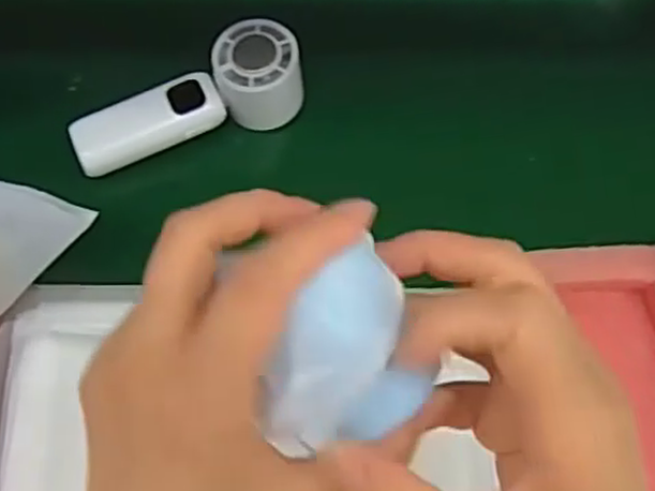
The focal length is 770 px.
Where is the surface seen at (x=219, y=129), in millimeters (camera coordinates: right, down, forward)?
(-72, -77, 507)

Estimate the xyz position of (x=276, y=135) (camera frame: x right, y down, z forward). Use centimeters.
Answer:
(-3.6, -7.7, 53.6)

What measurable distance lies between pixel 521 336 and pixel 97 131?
33.8cm

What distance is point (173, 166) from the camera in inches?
19.87

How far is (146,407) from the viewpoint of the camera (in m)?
0.232

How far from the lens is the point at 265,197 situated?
0.259 m

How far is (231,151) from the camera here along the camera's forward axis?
1.699 ft

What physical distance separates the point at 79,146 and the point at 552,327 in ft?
1.116

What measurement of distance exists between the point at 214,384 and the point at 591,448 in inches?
4.06

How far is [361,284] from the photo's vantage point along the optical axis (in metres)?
0.235

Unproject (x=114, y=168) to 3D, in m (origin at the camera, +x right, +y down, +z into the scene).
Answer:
(-0.137, -0.049, 0.482)

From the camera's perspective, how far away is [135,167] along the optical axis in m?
0.494

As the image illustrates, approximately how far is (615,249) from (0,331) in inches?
13.80

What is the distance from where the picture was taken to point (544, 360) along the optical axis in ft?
0.733

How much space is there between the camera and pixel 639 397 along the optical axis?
1.525 feet

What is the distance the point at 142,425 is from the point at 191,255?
0.171ft

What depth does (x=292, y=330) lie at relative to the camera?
0.227 meters

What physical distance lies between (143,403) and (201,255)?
0.047m
